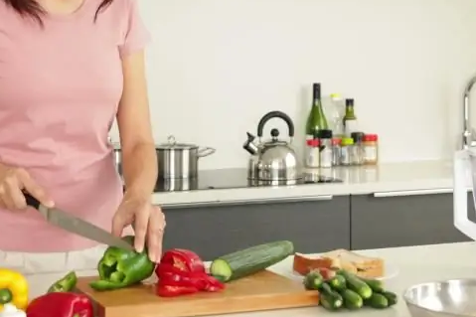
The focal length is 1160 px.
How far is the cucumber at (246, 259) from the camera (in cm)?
198.6
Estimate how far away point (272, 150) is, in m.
3.66
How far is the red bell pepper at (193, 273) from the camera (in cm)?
186.6
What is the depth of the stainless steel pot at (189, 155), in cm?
361.1
